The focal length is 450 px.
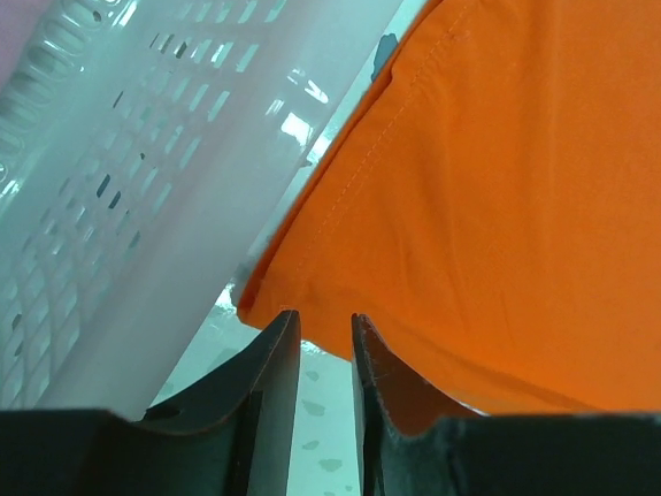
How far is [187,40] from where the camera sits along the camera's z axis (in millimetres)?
126

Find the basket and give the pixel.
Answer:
[112,174]

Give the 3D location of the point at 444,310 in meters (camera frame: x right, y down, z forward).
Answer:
(0.059, 0.032, 0.229)

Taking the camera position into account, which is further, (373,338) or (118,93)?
(118,93)

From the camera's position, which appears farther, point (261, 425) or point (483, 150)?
point (483, 150)

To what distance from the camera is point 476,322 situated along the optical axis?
0.240 m

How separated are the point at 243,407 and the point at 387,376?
3.0 cm

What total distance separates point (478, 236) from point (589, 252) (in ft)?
0.280

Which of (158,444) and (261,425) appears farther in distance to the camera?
(261,425)

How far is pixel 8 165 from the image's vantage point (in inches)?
5.85

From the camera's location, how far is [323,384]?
0.712 ft

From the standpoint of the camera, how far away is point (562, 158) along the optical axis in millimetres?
230

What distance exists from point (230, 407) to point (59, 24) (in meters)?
0.136

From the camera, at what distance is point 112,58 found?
149 mm

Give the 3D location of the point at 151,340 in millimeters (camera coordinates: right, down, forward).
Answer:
(-37, 19, 94)

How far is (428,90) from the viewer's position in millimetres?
192

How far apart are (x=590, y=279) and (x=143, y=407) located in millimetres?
260

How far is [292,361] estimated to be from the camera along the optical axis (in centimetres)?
14.1
